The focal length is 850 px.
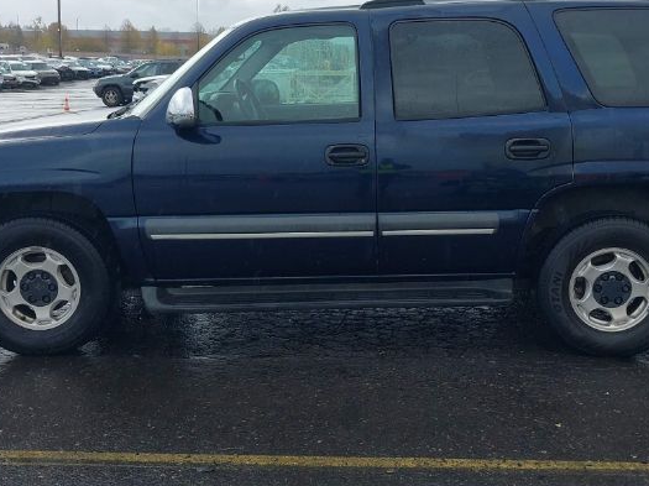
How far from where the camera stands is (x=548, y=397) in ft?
13.9

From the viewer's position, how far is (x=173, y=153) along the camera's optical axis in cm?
458

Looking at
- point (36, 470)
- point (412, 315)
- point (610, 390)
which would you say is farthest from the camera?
point (412, 315)

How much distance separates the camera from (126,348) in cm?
511

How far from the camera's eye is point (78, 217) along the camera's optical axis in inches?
189

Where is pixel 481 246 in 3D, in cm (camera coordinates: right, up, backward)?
(86, -2, -461)

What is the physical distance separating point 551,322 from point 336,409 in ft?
4.53

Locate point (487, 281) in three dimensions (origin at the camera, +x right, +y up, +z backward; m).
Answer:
(0.92, -0.21, -4.75)

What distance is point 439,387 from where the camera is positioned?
14.4ft

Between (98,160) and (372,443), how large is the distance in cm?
211

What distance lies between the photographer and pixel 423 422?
3.98 m

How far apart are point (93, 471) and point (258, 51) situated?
7.69 feet

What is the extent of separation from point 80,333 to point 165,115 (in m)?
1.31

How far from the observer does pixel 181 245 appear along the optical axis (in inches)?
183

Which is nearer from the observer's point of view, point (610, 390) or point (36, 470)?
point (36, 470)

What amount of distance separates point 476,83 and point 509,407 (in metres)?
1.73

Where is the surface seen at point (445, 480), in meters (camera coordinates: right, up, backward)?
(0.49, -0.95, -3.45)

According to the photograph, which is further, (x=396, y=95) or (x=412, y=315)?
(x=412, y=315)

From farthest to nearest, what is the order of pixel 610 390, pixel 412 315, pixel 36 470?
pixel 412 315, pixel 610 390, pixel 36 470

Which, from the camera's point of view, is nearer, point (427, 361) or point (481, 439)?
point (481, 439)

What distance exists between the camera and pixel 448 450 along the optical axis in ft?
12.1

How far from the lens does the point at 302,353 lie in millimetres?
4954

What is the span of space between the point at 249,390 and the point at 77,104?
93.2 ft
